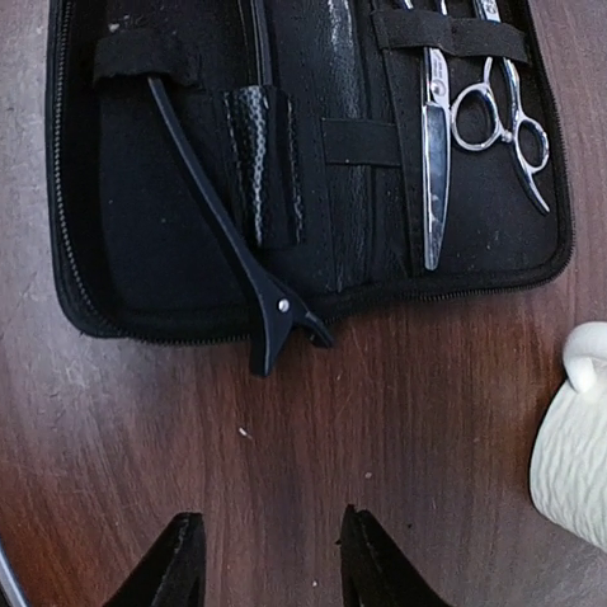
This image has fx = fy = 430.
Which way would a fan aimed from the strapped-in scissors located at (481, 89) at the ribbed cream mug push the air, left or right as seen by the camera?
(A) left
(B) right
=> B
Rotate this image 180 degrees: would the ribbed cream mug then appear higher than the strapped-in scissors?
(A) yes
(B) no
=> A
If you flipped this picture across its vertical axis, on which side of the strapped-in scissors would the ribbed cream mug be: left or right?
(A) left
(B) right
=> A
